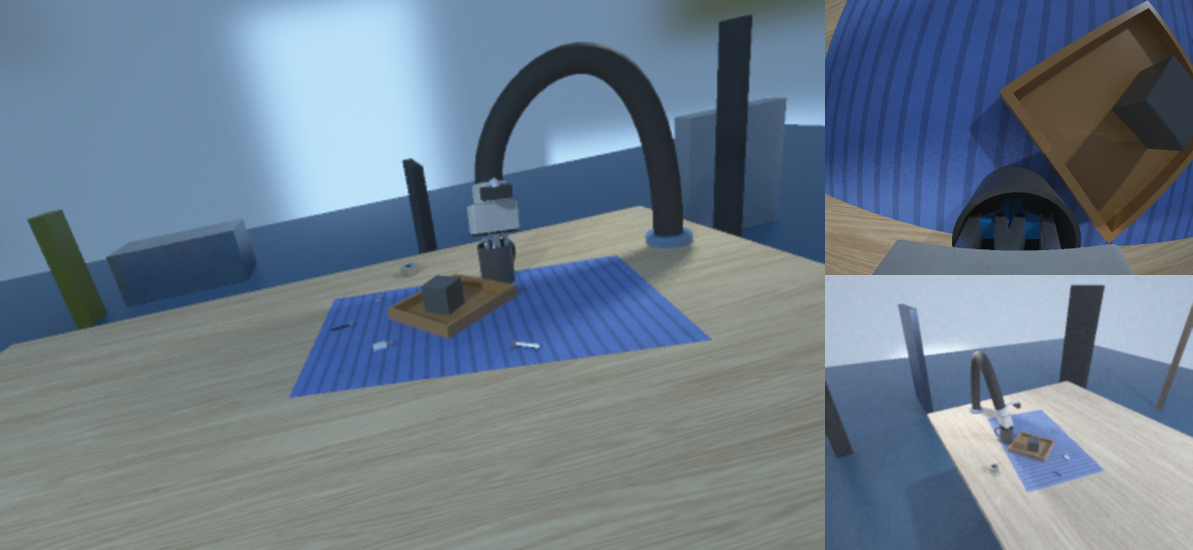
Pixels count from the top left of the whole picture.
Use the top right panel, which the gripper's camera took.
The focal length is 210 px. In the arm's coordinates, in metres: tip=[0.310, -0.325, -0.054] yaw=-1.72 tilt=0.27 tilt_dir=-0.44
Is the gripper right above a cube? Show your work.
Cube: at (1162, 106)
Where the gripper would land: (1012, 192)
Gap right in the image: about 0.107 m
Gap up in the image: about 0.067 m
Image right, in the arm's axes = (cos(yaw), sin(yaw)) = (cos(-1.72), sin(-1.72)) = (-0.149, -0.989)
Image up, in the arm's axes = (-sin(yaw), cos(yaw)) = (0.989, -0.149)
Move = gap right * image right + gap up * image up = 0.107 * (-0.149, -0.989) + 0.067 * (0.989, -0.149) = (0.050, -0.116) m
New position = tip + move = (0.310, -0.325) + (0.050, -0.116) = (0.360, -0.441) m
Length of the move = sqrt(0.050^2 + (-0.116)^2) = 0.126 m
Lined up (within 0.02 m)? 0.126 >= 0.02, so no
